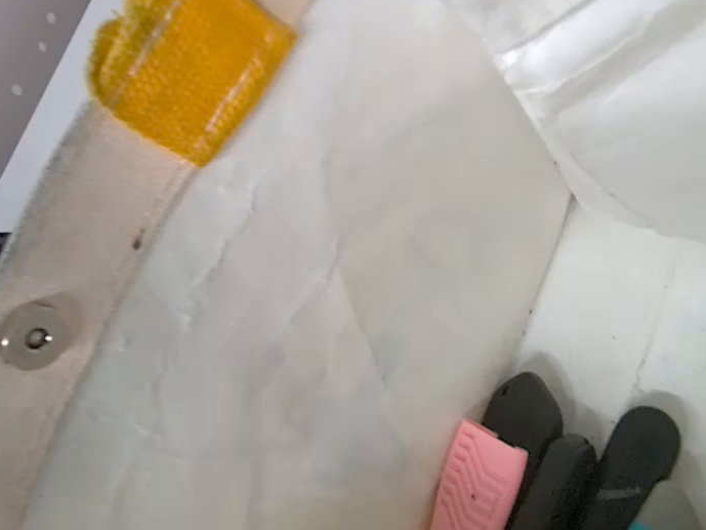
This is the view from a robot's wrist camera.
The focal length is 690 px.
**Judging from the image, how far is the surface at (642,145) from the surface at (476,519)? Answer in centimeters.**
14.9

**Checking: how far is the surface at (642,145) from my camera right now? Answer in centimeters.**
21.2

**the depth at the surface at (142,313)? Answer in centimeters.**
16.9

